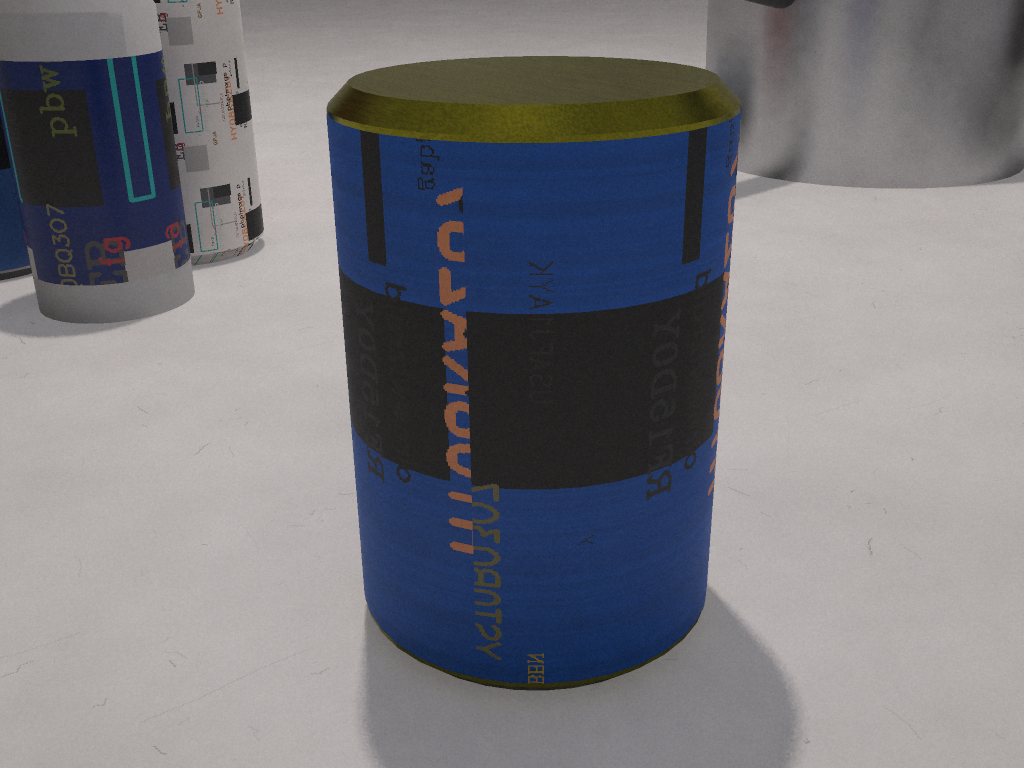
Estimate how far the can located at x=534, y=354 lies from the surface at x=143, y=187 in the physical scene. 26.6cm
How much greater is the camera distance to the surface at x=565, y=81 than to the surface at x=466, y=132? 2.4cm
Tell me the distance from the viewpoint to the surface at x=374, y=175. 17.1cm
What's the z-distance of the can located at x=534, y=354 from the camera? 17.1cm
From where this photo was taken, how far away is the surface at x=789, y=11? 57.1cm
What's the spatial distance between the surface at x=565, y=81 and the surface at x=466, y=132? 3.2cm
What is the distance between the camera and the surface at x=143, y=187? 38.8cm
Please tell me whether the surface at x=674, y=284 or the surface at x=257, y=56 is farther from the camera. the surface at x=257, y=56
